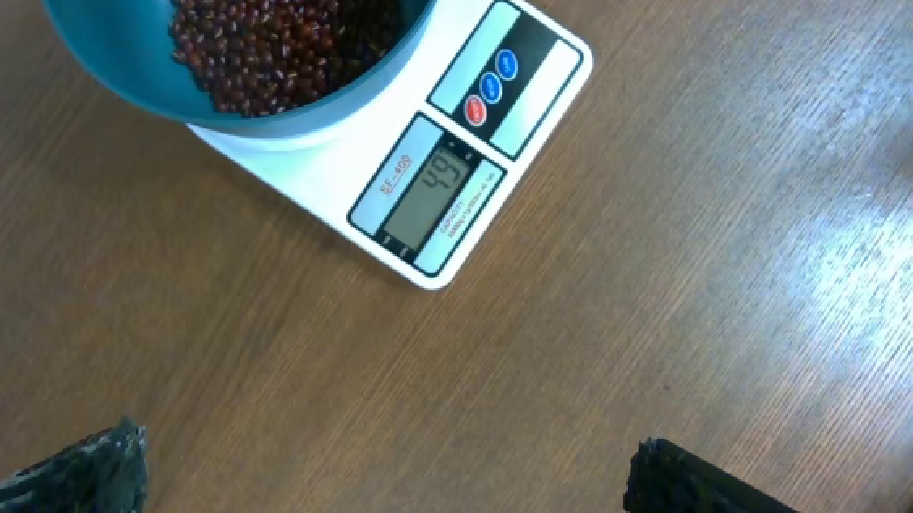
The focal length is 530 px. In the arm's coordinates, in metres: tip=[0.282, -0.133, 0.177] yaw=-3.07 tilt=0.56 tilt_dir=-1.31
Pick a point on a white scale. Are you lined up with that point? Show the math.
White scale: pixel (407, 172)
Where the gripper would land: (434, 373)
Offset right in the image ≈ -0.014 m
Offset up in the image ≈ 0.104 m
Image right, in the arm's axes = (cos(yaw), sin(yaw)) = (cos(-3.07), sin(-3.07)) = (-0.997, -0.072)
Image up, in the arm's axes = (-sin(yaw), cos(yaw)) = (0.072, -0.997)
Move = offset right · image right + offset up · image up = -0.014 · (-0.997, -0.072) + 0.104 · (0.072, -0.997) = (0.021, -0.103) m
Target = tip + move = (0.282, -0.133) + (0.021, -0.103) = (0.303, -0.236) m
Distance to move = √(0.021² + (-0.103)²) = 0.105 m
Lined up (within 0.02 m)? 0.105 ≥ 0.02, so no
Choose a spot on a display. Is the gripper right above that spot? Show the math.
Display: pixel (444, 173)
Where the gripper would land: (434, 373)
Offset right in the image ≈ 0.005 m
Offset up in the image ≈ 0.104 m
Image right, in the arm's axes = (cos(yaw), sin(yaw)) = (cos(-3.07), sin(-3.07)) = (-0.997, -0.072)
Image up, in the arm's axes = (-sin(yaw), cos(yaw)) = (0.072, -0.997)
Move = offset right · image right + offset up · image up = 0.005 · (-0.997, -0.072) + 0.104 · (0.072, -0.997) = (0.003, -0.104) m
Target = tip + move = (0.282, -0.133) + (0.003, -0.104) = (0.285, -0.237) m
Distance to move = √(0.003² + (-0.104)²) = 0.104 m
Lined up (within 0.02 m)? 0.104 ≥ 0.02, so no
